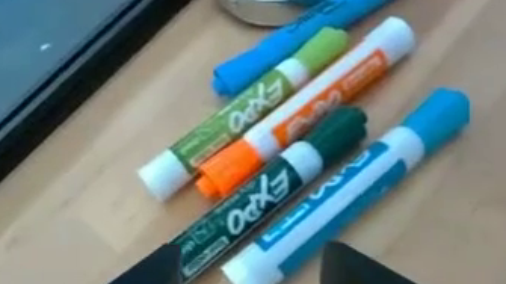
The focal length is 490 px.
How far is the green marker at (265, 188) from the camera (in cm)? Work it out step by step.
Physical size ~ 1.5 cm
Endpoints: (256, 176), (279, 206)
Size in pixels = sqrt((279 - 256)**2 + (206 - 176)**2) = 38 px
Depth = focal length * physical size / size in pixels = 490 * 1.5 / 38 = 19.3 cm
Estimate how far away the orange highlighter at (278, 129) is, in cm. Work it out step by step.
Physical size ~ 12.2 cm
Endpoints: (201, 191), (409, 28)
Size in pixels = sqrt((409 - 201)**2 + (191 - 28)**2) = 264 px
Depth = focal length * physical size / size in pixels = 490 * 12.2 / 264 = 22.6 cm
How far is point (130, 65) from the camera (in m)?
0.296
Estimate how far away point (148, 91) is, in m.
0.278
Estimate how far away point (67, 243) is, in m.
0.235
